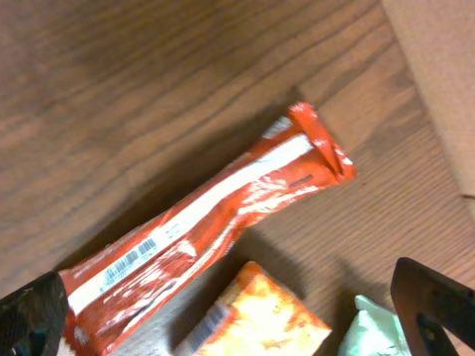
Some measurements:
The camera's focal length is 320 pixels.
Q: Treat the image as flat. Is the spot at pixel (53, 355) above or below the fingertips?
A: Below
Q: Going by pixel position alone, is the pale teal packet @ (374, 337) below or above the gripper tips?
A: Below
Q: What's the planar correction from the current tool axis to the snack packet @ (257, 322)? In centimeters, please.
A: 2 cm right, 7 cm down
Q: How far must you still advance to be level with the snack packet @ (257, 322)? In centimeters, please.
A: 5 cm
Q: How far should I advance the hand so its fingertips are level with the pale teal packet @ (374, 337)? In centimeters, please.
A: 7 cm
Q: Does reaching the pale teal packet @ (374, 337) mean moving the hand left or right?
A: Right
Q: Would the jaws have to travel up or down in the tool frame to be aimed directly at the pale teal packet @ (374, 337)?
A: Down
